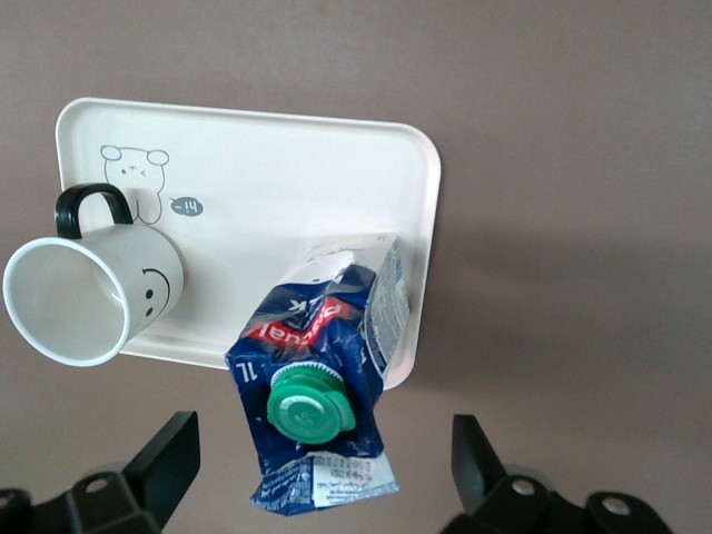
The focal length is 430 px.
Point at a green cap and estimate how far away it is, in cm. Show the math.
Location: (309, 411)
Edges: (293, 365), (319, 443)
Size in the image = √((319 − 293)² + (443 − 365)²) = 82 px
Physical size ≈ 3.3 cm
Depth = focal length × physical size / size in the image = 430 × 3.3 / 82 = 17.3 cm
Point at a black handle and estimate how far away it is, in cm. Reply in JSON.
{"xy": [70, 199], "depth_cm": 29.3}
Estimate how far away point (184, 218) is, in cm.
36.1
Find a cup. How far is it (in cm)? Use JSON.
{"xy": [82, 294], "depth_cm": 35.8}
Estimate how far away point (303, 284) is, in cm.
24.9
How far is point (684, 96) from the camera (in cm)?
29.1
